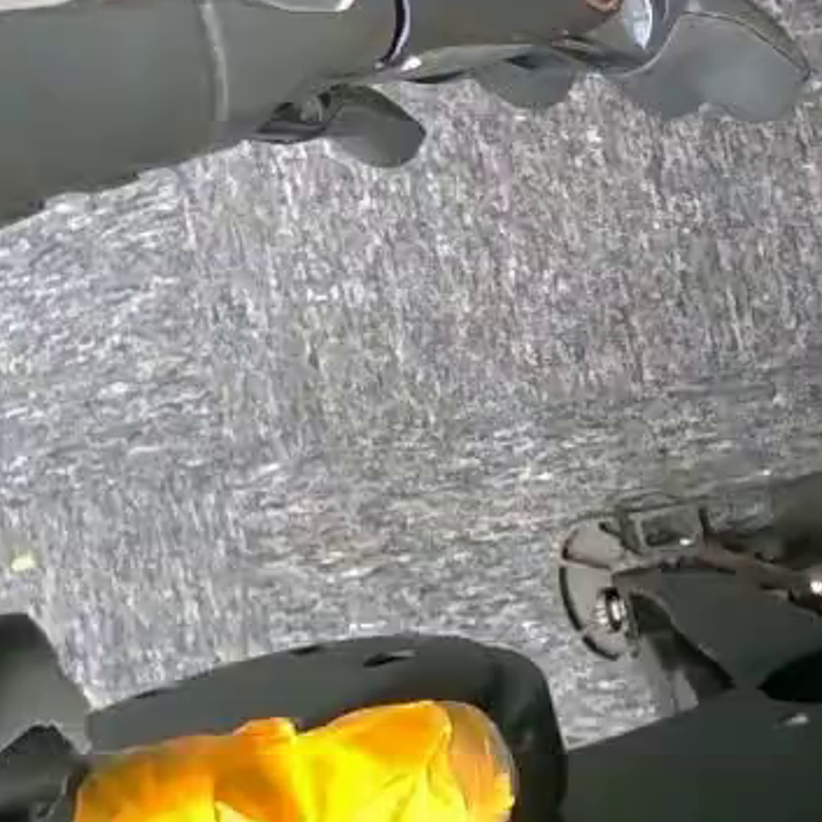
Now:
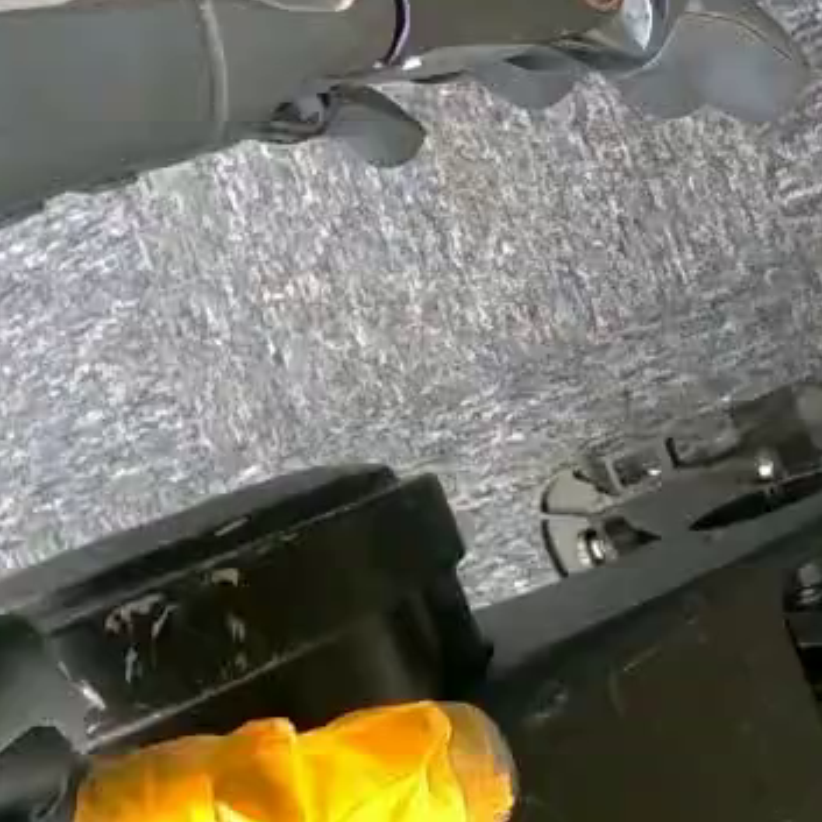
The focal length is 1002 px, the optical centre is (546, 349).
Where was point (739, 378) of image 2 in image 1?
[782, 453]
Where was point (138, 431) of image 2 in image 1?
[161, 410]
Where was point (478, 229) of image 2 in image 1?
[535, 261]
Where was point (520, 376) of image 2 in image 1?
[558, 416]
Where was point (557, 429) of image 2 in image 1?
[588, 475]
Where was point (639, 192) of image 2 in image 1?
[706, 249]
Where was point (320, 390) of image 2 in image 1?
[351, 398]
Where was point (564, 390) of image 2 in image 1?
[601, 437]
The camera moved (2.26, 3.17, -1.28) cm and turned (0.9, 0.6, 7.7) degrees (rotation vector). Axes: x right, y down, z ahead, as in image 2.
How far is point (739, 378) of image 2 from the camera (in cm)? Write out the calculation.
Same point in image 1: (782, 453)
Lens distortion: small
With the camera's turn undone = (782, 453) rotated by (-0.9, -0.6, -7.7) degrees = (784, 437)
Shift in y = 437 - 378 = 59 px
Pixels from centre = 437 - 349 = 88 px
Depth = (focal length * move down - pixels from centre * move ahead) / shift = (1002 * 3.17 - 88 * (-1.28)) / 59 = (3176.34 - (-112.64)) / 59 = 3288.98 / 59 = 55.7 cm
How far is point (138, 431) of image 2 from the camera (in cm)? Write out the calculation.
Same point in image 1: (161, 410)
Lens distortion: small
With the camera's turn undone = (161, 410) rotated by (-0.9, -0.6, -7.7) degrees = (161, 478)
Shift in y = 478 - 431 = 47 px
Pixels from centre = 478 - 349 = 129 px
Depth = (focal length * move down - pixels from centre * move ahead) / shift = (1002 * 3.17 - 129 * (-1.28)) / 47 = (3176.34 - (-165.12)) / 47 = 3341.46 / 47 = 71.1 cm
